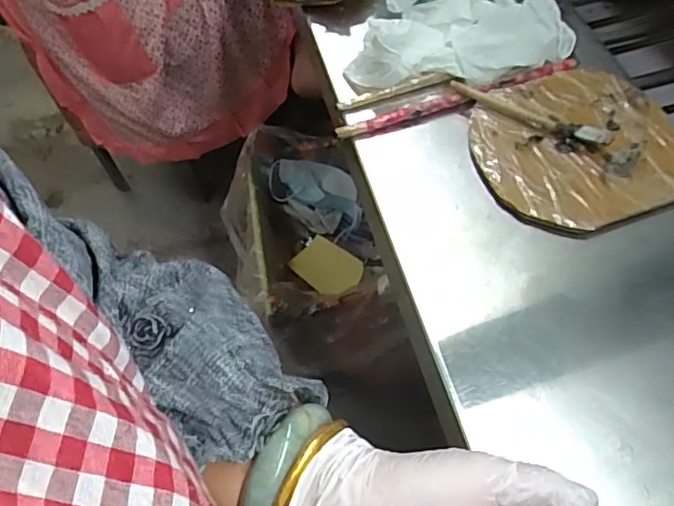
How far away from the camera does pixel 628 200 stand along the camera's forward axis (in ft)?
1.339

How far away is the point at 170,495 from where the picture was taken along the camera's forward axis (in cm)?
18.1

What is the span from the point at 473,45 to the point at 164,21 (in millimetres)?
640

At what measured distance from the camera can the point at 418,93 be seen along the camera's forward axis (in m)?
0.486

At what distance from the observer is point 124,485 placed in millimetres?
171

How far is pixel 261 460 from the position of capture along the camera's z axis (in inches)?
10.48

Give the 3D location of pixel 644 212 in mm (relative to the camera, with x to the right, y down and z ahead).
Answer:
(221, -29, 413)

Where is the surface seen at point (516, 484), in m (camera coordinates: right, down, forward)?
(0.081, 0.105, 0.261)

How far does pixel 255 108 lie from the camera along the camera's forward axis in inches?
42.84

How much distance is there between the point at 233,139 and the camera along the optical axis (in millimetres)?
1171

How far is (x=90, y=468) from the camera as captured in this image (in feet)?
0.546

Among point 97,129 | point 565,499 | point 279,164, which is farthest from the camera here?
point 97,129

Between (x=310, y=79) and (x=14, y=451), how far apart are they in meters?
0.822

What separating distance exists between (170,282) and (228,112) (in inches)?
32.91

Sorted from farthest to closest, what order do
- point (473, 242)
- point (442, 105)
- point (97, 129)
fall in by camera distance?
point (97, 129), point (442, 105), point (473, 242)

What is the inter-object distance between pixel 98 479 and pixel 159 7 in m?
0.926

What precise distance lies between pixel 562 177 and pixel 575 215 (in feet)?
0.111

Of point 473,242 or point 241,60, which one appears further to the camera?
point 241,60

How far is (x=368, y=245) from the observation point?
3.056ft

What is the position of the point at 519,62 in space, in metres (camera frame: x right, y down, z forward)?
(0.156, -0.163, 0.493)

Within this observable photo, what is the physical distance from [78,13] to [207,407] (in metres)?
0.873

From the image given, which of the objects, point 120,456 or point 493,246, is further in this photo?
point 493,246

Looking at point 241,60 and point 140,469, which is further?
point 241,60
